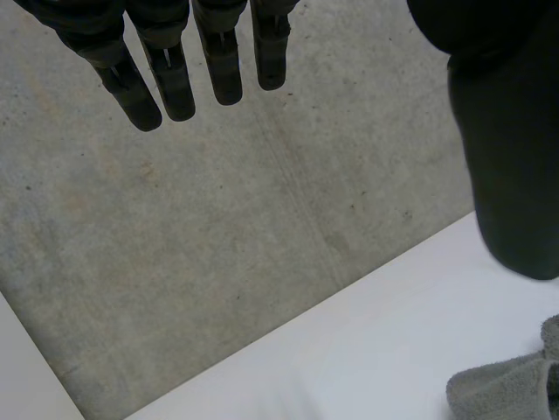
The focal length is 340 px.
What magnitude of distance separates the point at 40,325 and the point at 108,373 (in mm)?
153

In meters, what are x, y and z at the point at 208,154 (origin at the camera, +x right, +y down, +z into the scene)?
(-0.141, -0.114, 0.671)

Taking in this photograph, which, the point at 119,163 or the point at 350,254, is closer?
the point at 119,163

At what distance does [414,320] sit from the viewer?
0.55 meters

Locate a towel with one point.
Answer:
(510,388)

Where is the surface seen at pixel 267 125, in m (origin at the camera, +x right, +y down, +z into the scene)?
(-0.026, -0.177, 0.695)

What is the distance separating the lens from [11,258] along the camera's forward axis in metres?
0.61

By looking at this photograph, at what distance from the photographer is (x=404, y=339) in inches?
20.36

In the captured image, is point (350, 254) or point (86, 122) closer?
point (86, 122)

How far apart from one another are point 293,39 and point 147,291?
0.58 metres

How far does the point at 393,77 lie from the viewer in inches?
29.64

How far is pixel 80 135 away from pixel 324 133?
1.536 ft

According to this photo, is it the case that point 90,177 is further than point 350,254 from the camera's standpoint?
No

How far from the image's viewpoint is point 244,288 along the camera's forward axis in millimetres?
704

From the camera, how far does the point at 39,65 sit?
597 mm

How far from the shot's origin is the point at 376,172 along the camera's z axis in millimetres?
757

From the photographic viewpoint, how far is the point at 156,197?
25.75 inches

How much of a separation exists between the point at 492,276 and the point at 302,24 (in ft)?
1.95
